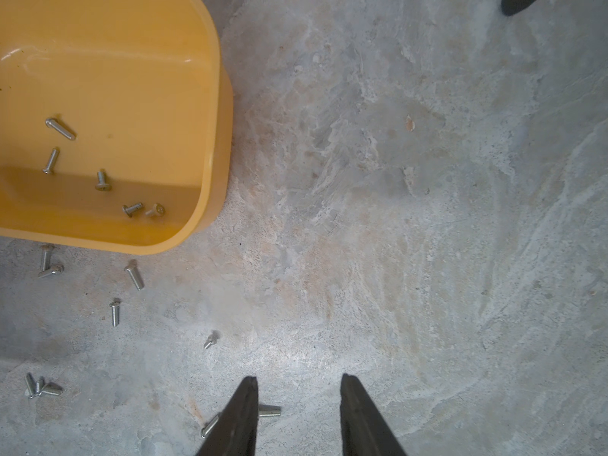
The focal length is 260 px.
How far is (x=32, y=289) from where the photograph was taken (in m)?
0.250

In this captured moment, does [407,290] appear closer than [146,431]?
Yes

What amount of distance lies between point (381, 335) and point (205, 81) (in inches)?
10.31

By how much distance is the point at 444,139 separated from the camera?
22.1 centimetres

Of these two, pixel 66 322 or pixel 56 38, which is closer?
pixel 56 38

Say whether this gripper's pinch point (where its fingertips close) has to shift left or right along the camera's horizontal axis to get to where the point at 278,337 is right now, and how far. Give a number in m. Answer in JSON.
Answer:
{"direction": "left", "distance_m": 0.023}

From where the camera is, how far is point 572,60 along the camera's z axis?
0.697ft

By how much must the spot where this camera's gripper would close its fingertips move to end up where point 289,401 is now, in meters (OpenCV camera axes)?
(-0.012, 0.100, 0.146)

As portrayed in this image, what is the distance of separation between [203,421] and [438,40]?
0.385m

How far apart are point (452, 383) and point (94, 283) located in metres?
0.353

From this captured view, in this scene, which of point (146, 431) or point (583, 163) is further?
point (146, 431)

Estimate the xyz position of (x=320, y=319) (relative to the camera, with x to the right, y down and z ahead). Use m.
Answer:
(0.015, 0.080, 0.233)

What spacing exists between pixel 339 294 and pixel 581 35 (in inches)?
10.61

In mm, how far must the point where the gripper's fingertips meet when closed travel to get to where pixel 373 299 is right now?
151

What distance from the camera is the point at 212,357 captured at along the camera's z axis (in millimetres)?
241

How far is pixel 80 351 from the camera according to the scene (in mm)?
250

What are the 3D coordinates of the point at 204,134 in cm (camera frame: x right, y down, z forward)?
(-8.9, -7.7, 23.0)

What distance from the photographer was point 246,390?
82 mm

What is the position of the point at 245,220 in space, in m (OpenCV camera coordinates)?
(-0.054, -0.005, 0.234)

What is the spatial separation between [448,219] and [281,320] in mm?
170

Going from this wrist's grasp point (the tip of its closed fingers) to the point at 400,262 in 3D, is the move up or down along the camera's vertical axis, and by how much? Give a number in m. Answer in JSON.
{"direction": "up", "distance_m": 0.027}

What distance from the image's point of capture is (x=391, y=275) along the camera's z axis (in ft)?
0.748

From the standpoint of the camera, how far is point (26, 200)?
243 mm

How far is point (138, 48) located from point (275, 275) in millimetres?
218

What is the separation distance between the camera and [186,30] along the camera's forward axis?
0.197 metres
